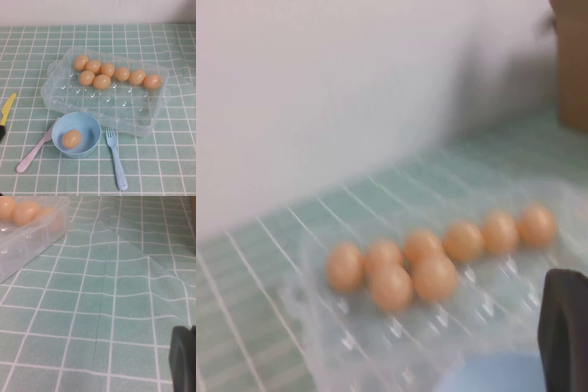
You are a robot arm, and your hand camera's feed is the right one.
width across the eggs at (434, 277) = 49 millimeters
